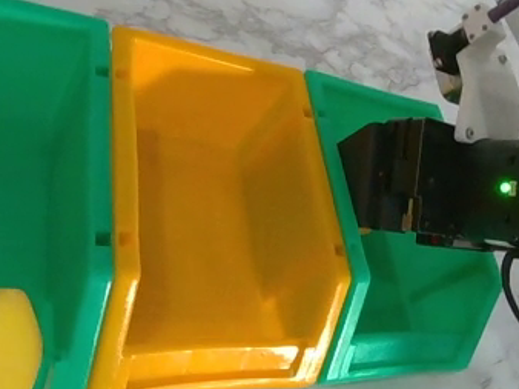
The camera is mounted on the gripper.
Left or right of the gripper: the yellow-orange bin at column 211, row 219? Left.
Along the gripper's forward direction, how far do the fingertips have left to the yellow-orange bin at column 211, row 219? About 0.232 meters.
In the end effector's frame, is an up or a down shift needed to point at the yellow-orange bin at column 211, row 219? Down.
